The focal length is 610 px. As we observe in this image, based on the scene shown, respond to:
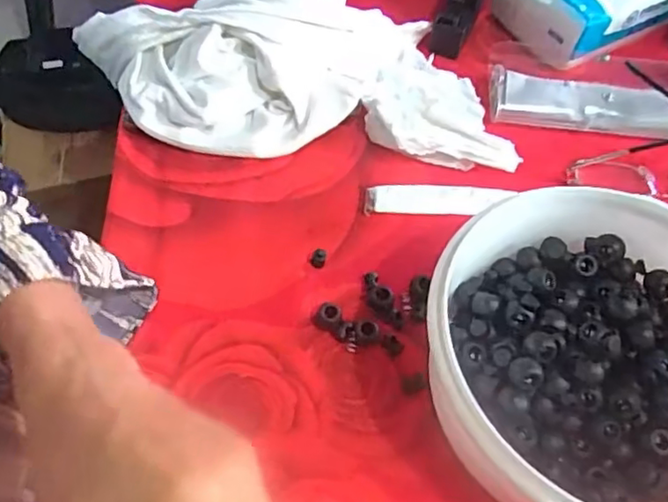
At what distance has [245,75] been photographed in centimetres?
40.2

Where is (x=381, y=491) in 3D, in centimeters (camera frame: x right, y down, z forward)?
(2.2, 11.6, 31.4)

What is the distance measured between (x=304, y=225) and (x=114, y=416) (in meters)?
0.193

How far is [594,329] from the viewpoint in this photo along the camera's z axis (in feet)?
1.047

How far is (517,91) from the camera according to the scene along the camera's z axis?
44.1 cm

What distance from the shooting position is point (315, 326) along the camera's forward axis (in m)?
0.354

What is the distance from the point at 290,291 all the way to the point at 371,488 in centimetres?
11.4

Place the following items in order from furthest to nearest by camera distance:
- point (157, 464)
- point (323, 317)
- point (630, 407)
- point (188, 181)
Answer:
point (188, 181), point (323, 317), point (630, 407), point (157, 464)

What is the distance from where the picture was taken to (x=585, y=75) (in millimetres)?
464

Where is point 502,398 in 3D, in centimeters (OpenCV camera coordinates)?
(8.0, 6.9, 30.8)

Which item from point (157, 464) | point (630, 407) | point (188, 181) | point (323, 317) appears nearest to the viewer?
point (157, 464)

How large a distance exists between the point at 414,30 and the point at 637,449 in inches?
12.30

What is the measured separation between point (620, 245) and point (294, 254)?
18.1 cm

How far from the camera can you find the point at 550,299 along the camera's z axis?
0.330 meters

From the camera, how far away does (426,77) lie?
1.420 ft

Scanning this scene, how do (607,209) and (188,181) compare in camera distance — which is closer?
(607,209)

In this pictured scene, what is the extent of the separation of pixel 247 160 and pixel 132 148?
8.0cm

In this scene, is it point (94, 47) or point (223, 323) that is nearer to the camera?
point (223, 323)

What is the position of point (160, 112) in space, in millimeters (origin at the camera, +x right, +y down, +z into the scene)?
(-118, -94, 402)

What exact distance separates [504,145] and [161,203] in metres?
0.226

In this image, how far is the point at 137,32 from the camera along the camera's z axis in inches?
16.22

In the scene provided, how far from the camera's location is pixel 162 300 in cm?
35.6

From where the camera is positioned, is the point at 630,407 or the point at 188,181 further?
the point at 188,181
